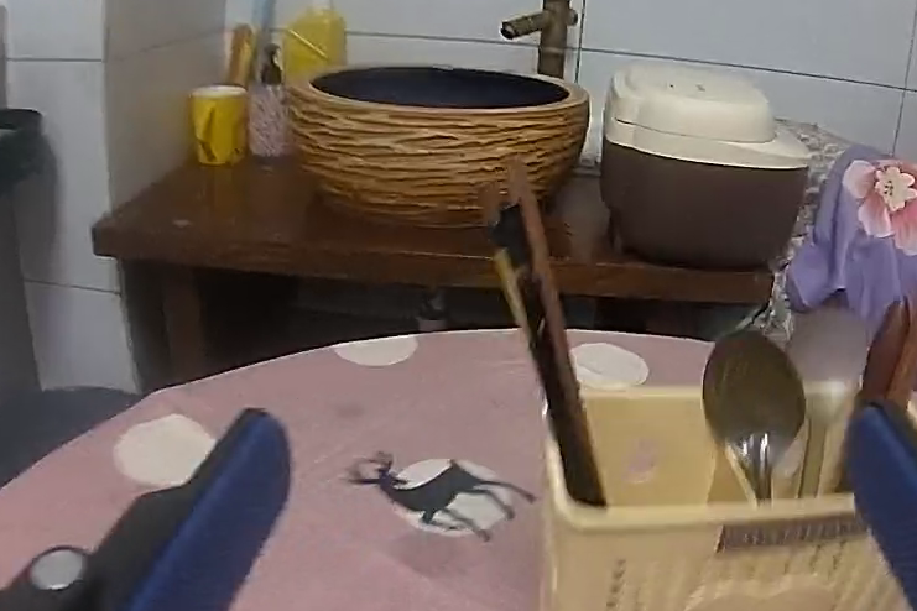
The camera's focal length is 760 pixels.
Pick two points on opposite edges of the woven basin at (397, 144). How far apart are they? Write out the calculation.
Actual span ~ 33.4 cm
Edges: (297, 145), (581, 145)
Span in the image = 581 - 297 = 284 px
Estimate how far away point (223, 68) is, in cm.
114.7
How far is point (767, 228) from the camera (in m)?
0.81
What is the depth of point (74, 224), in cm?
81.6
